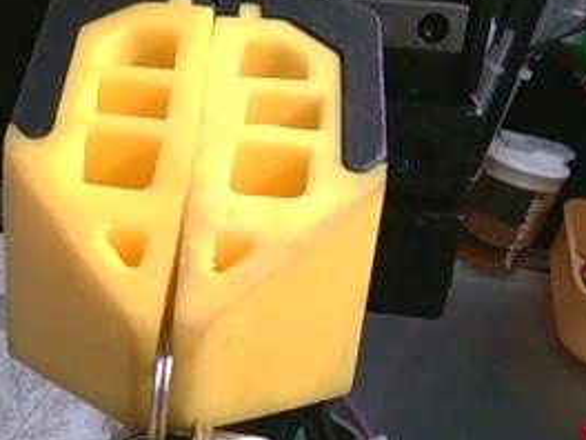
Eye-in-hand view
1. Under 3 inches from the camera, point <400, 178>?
no
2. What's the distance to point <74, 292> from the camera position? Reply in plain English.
Maybe 3.9 inches.
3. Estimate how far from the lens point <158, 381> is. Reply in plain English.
3.6 inches from the camera.
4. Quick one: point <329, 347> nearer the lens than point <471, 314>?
yes
